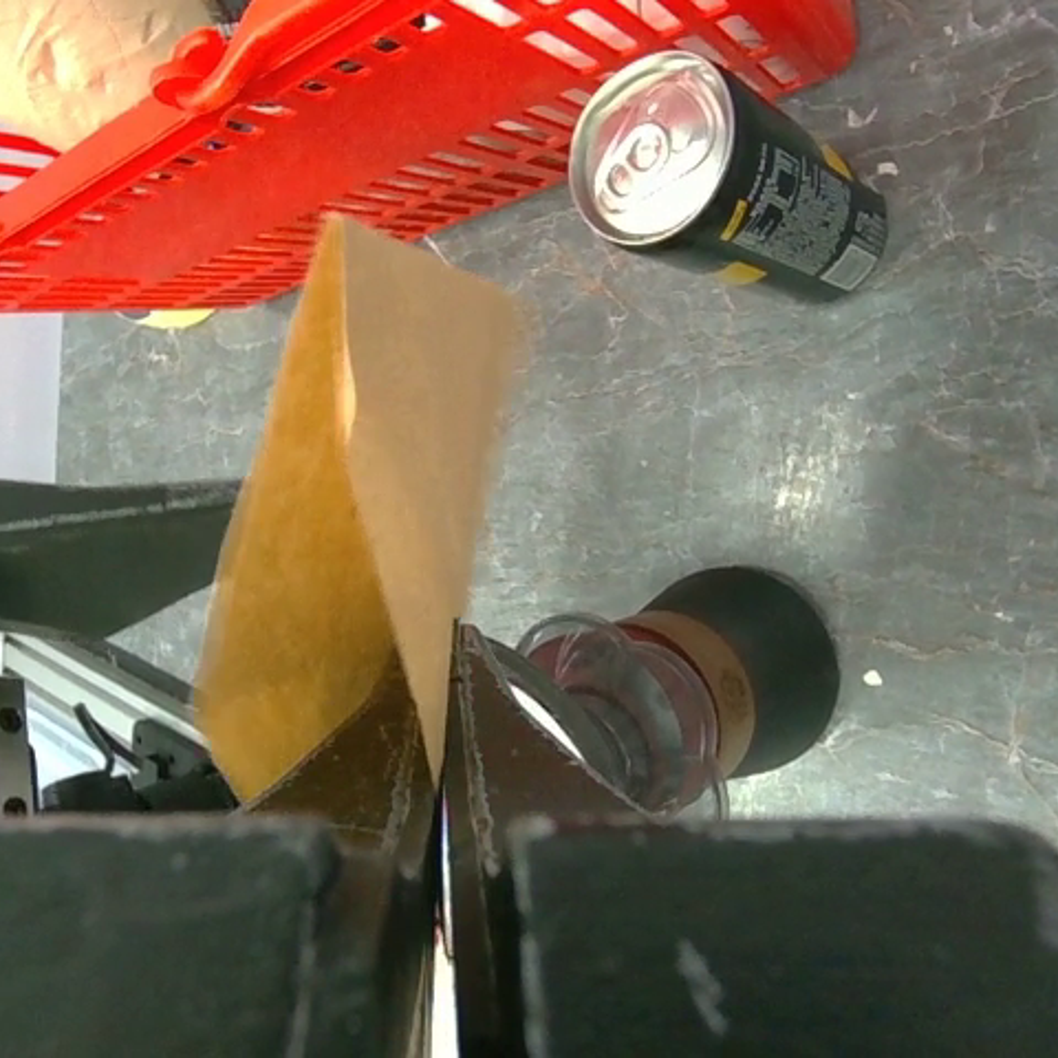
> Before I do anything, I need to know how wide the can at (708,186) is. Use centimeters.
I'd put it at 5.1 cm.
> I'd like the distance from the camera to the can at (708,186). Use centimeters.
Roughly 26.6 cm.
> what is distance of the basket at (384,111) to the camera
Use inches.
Depth: 12.6 in.
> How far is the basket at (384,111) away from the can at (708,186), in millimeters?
It's about 118 mm.
